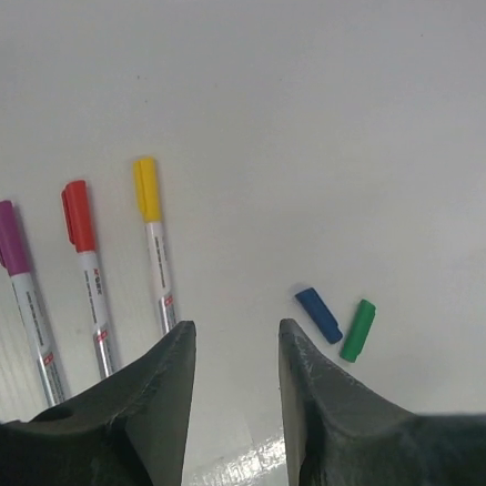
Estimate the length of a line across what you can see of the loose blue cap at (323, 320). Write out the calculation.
Actual size ≈ 4.2 cm
Edge pixels: (302, 290), (338, 341)
Size in the image = √((338 - 302)² + (341 - 290)²) = 62 px
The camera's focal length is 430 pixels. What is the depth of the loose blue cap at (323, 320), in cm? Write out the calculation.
Distance = focal length · actual size / size in the image = 430 · 4.2 / 62 = 29.1 cm
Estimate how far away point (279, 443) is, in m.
0.27
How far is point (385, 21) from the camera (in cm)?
33.4
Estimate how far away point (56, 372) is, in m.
0.24
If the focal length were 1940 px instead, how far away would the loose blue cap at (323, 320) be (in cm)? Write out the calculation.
Distance = focal length · actual size / size in the image = 1940 · 4.2 / 62 = 131.4 cm
